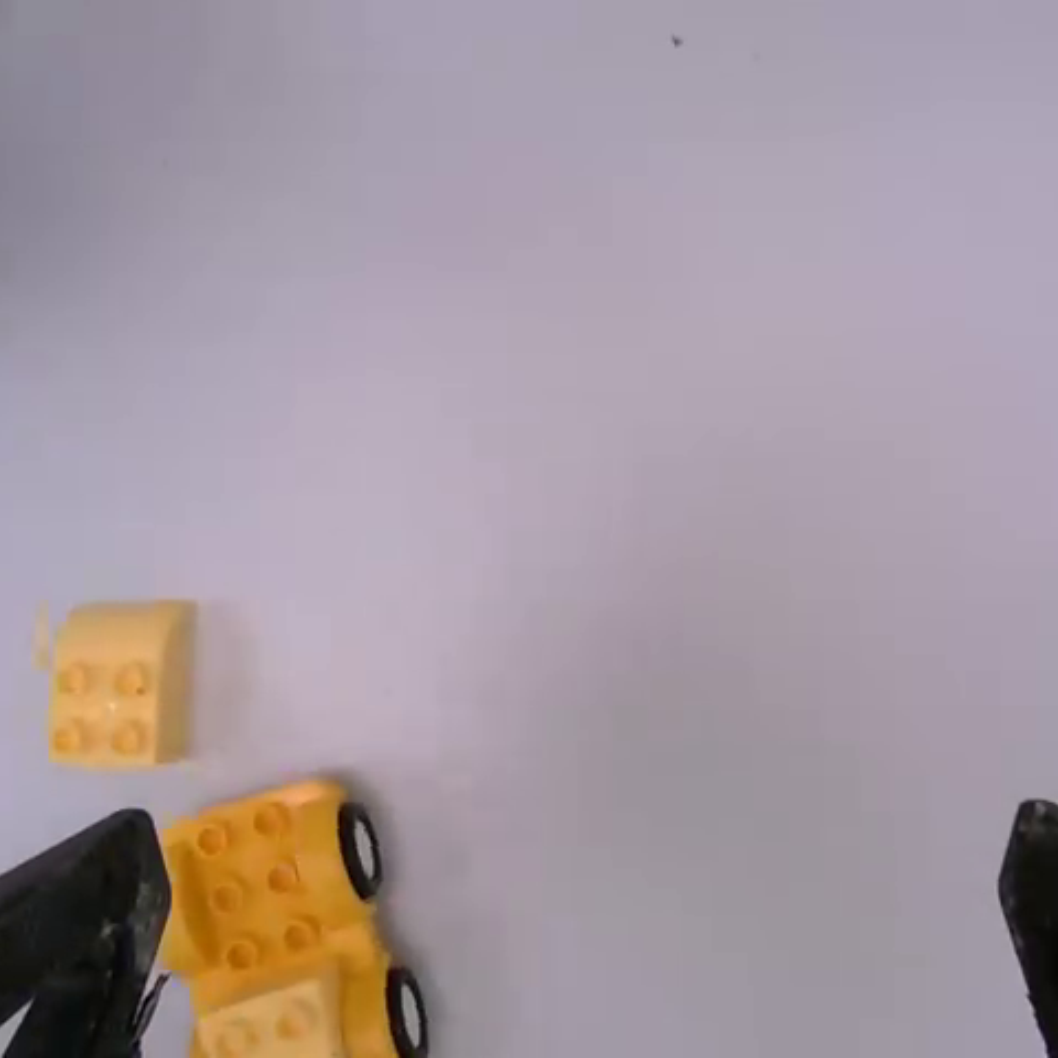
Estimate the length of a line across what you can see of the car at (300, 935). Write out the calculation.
True span ≈ 5.6 cm
Opposite edges: (173, 971), (375, 915)
Span in the image = sqrt((375 - 173)^2 + (971 - 915)^2) = 210 px
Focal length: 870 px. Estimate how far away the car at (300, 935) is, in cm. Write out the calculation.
Distance from the camera = focal length * true span / span in the image = 870 * 5.6 / 210 = 23.2 cm
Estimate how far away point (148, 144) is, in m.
0.287
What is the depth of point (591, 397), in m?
0.278
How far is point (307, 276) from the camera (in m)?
0.282
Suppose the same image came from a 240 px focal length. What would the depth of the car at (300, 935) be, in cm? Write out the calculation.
Distance from the camera = focal length * true span / span in the image = 240 * 5.6 / 210 = 6.4 cm
